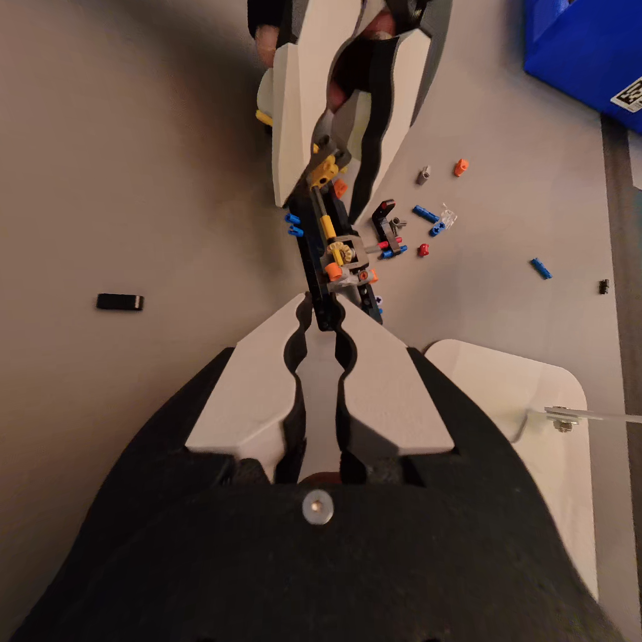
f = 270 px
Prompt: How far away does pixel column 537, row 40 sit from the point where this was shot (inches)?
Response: 11.2

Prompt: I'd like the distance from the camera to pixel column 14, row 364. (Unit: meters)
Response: 0.146

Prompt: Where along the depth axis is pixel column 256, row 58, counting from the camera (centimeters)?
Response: 22.6

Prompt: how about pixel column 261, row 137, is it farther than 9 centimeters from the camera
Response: yep

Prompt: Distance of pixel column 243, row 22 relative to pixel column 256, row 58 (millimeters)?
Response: 36

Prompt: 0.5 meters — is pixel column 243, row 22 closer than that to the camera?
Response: yep

